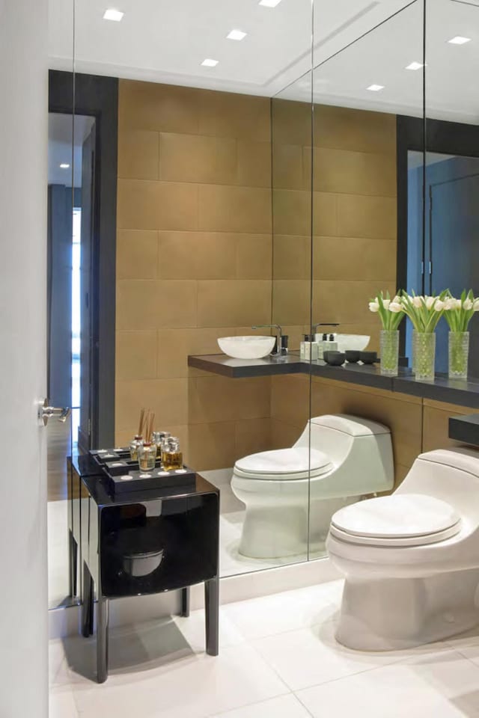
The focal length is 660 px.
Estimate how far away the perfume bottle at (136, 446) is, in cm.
248.6
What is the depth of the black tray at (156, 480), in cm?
235.5
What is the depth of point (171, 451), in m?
2.45
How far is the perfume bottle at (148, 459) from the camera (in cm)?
241.0
